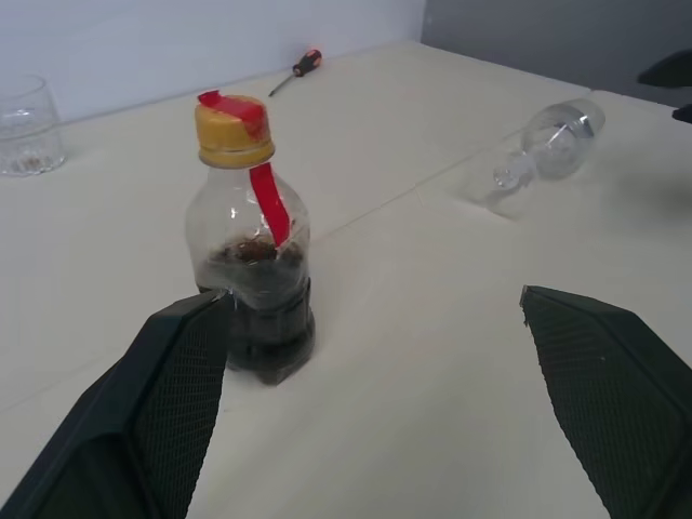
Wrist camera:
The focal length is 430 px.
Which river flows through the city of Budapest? The Danube
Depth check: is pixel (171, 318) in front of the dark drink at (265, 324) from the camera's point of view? yes
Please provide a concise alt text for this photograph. A bottle of dark liquid with a yellow cap and red tape stands on a white surface in front of a gripper.
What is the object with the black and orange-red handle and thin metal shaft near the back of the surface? A screwdriver
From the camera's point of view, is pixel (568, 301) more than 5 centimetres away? yes
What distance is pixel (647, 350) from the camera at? The photo places pixel (647, 350) at a depth of 6.7 centimetres.
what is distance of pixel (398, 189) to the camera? From where the picture was taken, pixel (398, 189) is about 45.5 centimetres away.
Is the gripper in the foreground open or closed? The gripper is open, with a wide gap between its two jaws.
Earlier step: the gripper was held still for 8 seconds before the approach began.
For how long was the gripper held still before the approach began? The gripper was held still for 8 seconds.
